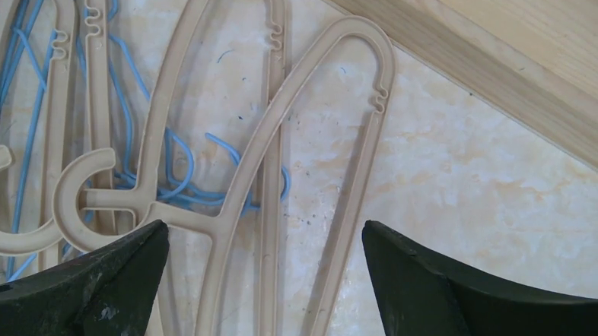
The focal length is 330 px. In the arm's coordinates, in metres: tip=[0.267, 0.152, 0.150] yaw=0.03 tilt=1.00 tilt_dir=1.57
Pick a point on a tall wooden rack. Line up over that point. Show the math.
Tall wooden rack: at (516, 65)
Going straight down, the gripper lands at: (261, 224)
Offset right in the image: about 0.199 m
Offset up in the image: about 0.125 m
Image right, in the arm's axes = (cos(yaw), sin(yaw)) = (cos(0.03), sin(0.03)) = (1.000, 0.030)
Image up, in the arm's axes = (-sin(yaw), cos(yaw)) = (-0.030, 1.000)
Move = offset right * image right + offset up * image up = 0.199 * (1.000, 0.030) + 0.125 * (-0.030, 1.000) = (0.195, 0.131) m
Goal = tip + move = (0.267, 0.152) + (0.195, 0.131) = (0.462, 0.283) m
Distance to move = sqrt(0.195^2 + 0.131^2) = 0.235 m
Lined up already (within 0.02 m)? 0.235 >= 0.02, so no
